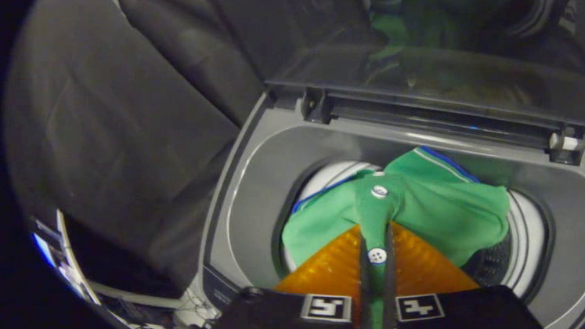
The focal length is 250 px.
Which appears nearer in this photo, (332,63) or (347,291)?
(347,291)

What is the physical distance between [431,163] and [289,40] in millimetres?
161

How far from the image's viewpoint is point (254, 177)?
0.754 feet

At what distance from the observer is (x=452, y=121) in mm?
170

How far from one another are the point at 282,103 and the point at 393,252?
222 mm

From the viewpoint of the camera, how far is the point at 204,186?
1238mm

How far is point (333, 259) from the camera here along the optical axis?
0.359 ft

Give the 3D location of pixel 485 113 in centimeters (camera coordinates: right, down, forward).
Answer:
(14.3, -4.1, 14.6)

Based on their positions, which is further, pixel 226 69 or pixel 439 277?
pixel 226 69

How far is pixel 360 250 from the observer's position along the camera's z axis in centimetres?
11.4

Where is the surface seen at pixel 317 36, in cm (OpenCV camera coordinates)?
(1.3, -11.3, 17.3)

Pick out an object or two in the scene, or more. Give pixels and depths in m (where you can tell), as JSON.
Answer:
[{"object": "washing machine lid", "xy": [263, 14], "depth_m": 0.172}, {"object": "drum", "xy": [525, 237]}, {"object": "green polo shirt", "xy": [451, 210]}]

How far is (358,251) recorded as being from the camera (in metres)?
0.11

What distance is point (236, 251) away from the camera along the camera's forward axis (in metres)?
0.20

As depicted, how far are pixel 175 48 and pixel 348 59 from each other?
2.614ft

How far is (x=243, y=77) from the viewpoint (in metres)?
0.91

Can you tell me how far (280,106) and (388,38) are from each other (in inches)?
6.26

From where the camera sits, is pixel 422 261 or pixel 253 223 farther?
pixel 253 223
